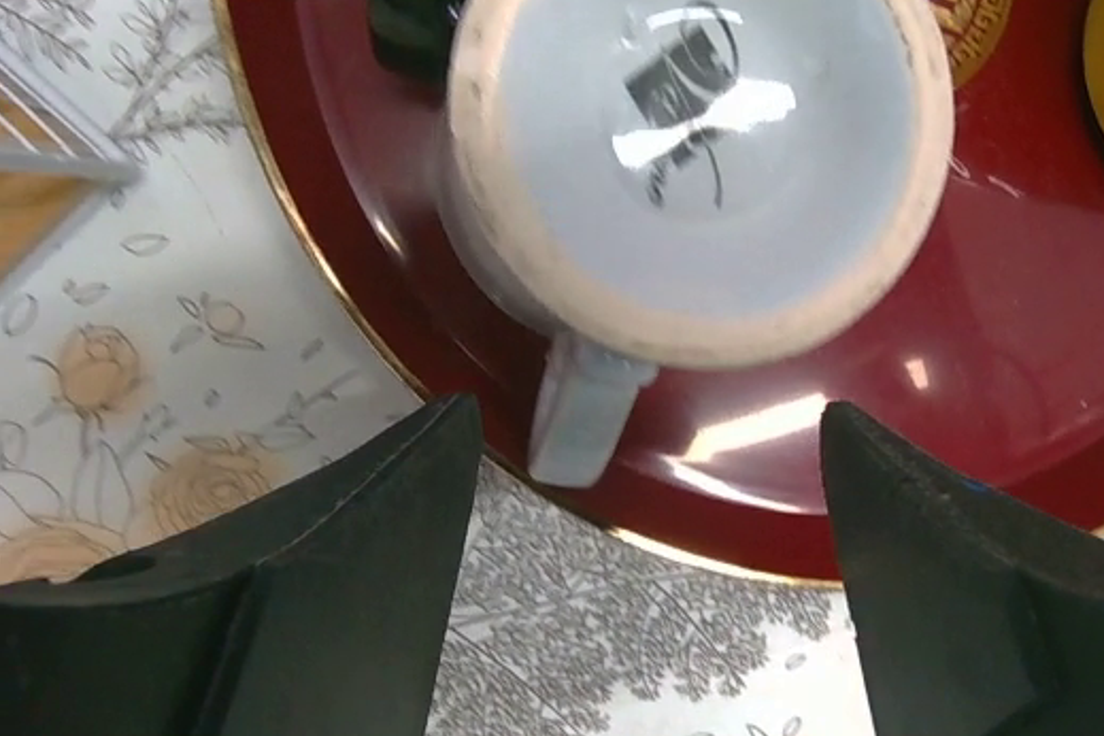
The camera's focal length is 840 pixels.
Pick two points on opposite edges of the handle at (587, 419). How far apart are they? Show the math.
Actual size ~ 1.7 cm
Edges: (539, 401), (622, 433)
Apparent size = sqrt((622 - 539)**2 + (433 - 401)**2) = 89 px
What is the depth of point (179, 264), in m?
0.188
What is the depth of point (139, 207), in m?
0.185
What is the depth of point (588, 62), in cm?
10.6
